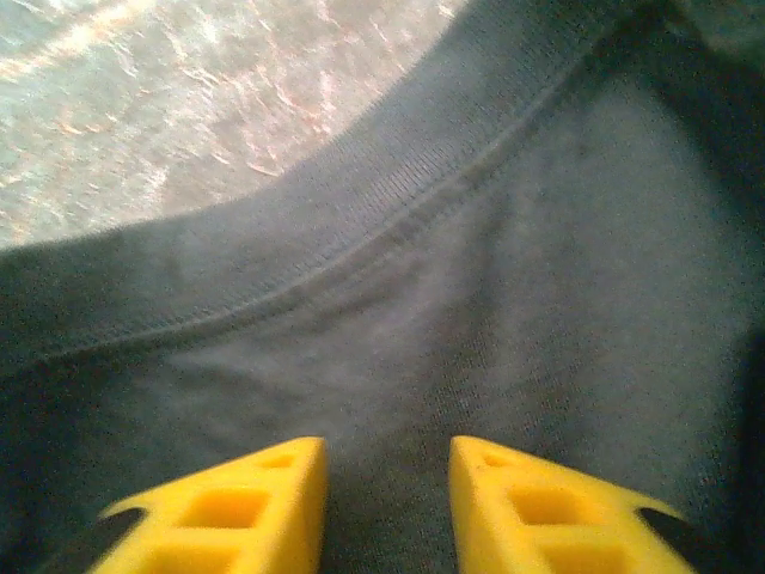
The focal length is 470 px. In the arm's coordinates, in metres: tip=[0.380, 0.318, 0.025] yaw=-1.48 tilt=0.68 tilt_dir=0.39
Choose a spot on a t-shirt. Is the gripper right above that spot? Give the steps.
T-shirt: pixel (516, 262)
Going straight down, the gripper lands at: (394, 455)
Error right in the image: about 0.027 m
Error up in the image: about 0.040 m
Image right, in the arm's axes = (cos(yaw), sin(yaw)) = (cos(-1.48), sin(-1.48)) = (0.091, -0.996)
Image up, in the arm's axes = (-sin(yaw), cos(yaw)) = (0.996, 0.091)
Move = error right * image right + error up * image up = 0.027 * (0.091, -0.996) + 0.040 * (0.996, 0.091) = (0.042, -0.023) m
Target = tip + move = (0.380, 0.318) + (0.042, -0.023) = (0.422, 0.295) m
Length of the move = sqrt(0.042^2 + (-0.023)^2) = 0.048 m
Lined up (within 0.02 m)? 0.048 >= 0.02, so no
